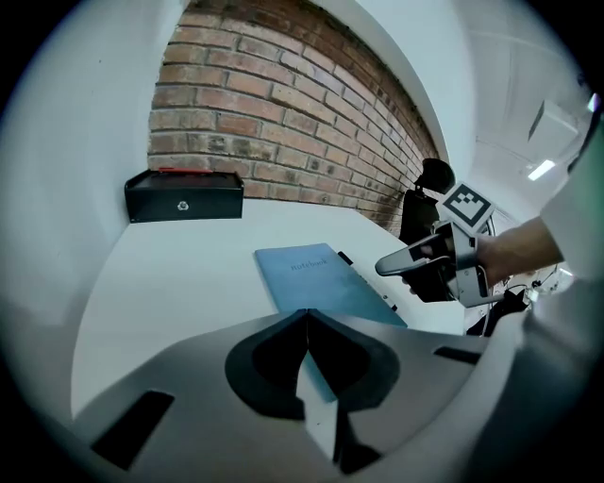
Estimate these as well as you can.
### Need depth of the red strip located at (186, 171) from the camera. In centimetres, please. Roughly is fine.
28 cm

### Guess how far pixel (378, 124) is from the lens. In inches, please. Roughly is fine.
19 in

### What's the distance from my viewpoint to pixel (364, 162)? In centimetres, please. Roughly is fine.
59 cm

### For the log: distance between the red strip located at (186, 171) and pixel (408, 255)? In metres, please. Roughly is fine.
0.49 m

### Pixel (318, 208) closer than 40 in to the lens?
Yes

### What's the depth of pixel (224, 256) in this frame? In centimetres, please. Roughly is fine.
20 cm

